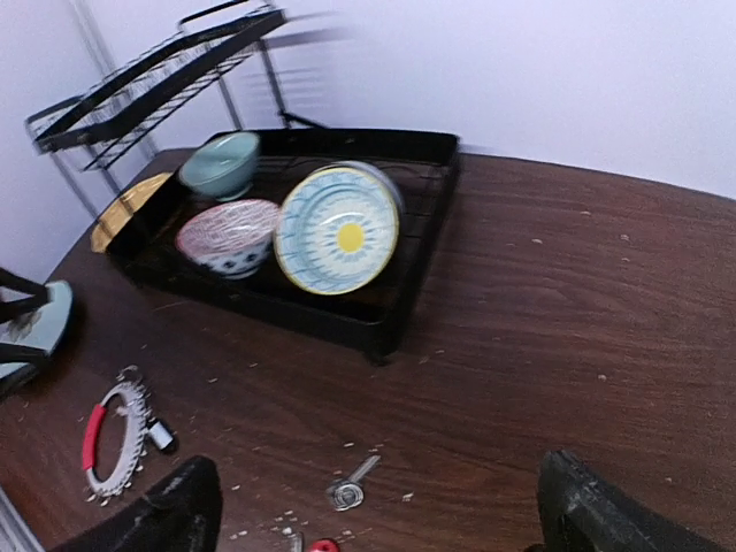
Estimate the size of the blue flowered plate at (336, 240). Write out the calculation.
True span: about 12.4 cm
Opposite edges: (323, 294), (353, 168)
Apparent span = sqrt((353 - 323)^2 + (294 - 168)^2) = 130 px
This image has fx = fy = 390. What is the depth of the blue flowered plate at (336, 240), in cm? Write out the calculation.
Distance from the camera = focal length * true span / apparent span = 390 * 12.4 / 130 = 37.2 cm
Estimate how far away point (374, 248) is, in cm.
39.0
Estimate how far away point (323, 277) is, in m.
0.38
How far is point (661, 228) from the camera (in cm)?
39.6
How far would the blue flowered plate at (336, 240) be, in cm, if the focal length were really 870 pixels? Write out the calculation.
Distance from the camera = focal length * true span / apparent span = 870 * 12.4 / 130 = 83.0 cm
